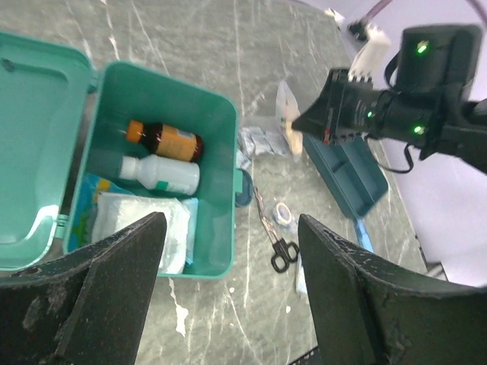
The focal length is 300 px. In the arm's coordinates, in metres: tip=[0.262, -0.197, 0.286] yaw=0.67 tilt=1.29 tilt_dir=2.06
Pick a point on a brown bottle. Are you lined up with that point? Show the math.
Brown bottle: pixel (163, 140)
Spot straight below the gripper: (127, 267)
Error right in the picture ≈ 0.014 m
Error up in the picture ≈ 0.160 m
Picture right, in the arm's axes = (cos(yaw), sin(yaw)) = (cos(0.67), sin(0.67)) = (0.784, 0.621)
Picture up, in the arm's axes = (-sin(yaw), cos(yaw)) = (-0.621, 0.784)
Move = error right × picture right + error up × picture up = 0.014 × (0.784, 0.621) + 0.160 × (-0.621, 0.784) = (-0.088, 0.134) m
New position = tip + move = (0.262, -0.197) + (-0.088, 0.134) = (0.174, -0.063) m
Length of the move = √((-0.088)² + 0.134²) = 0.160 m
Lined up (within 0.02 m)? 0.160 ≥ 0.02, so no
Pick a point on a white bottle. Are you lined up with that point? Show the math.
White bottle: pixel (161, 174)
Spot straight below the gripper: (127, 267)
Error right in the picture ≈ 0.017 m
Error up in the picture ≈ 0.112 m
Picture right, in the arm's axes = (cos(yaw), sin(yaw)) = (cos(0.67), sin(0.67)) = (0.784, 0.621)
Picture up, in the arm's axes = (-sin(yaw), cos(yaw)) = (-0.621, 0.784)
Move = error right × picture right + error up × picture up = 0.017 × (0.784, 0.621) + 0.112 × (-0.621, 0.784) = (-0.056, 0.098) m
New position = tip + move = (0.262, -0.197) + (-0.056, 0.098) = (0.206, -0.099) m
Length of the move = √((-0.056)² + 0.098²) = 0.113 m
Lined up (within 0.02 m)? 0.113 ≥ 0.02, so no
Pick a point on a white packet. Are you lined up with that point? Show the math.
White packet: pixel (176, 234)
Spot straight below the gripper: (127, 267)
Error right in the picture ≈ 0.046 m
Error up in the picture ≈ 0.039 m
Picture right, in the arm's axes = (cos(yaw), sin(yaw)) = (cos(0.67), sin(0.67)) = (0.784, 0.621)
Picture up, in the arm's axes = (-sin(yaw), cos(yaw)) = (-0.621, 0.784)
Move = error right × picture right + error up × picture up = 0.046 × (0.784, 0.621) + 0.039 × (-0.621, 0.784) = (0.012, 0.059) m
New position = tip + move = (0.262, -0.197) + (0.012, 0.059) = (0.274, -0.138) m
Length of the move = √(0.012² + 0.059²) = 0.060 m
Lined up (within 0.02 m)? 0.060 ≥ 0.02, so no
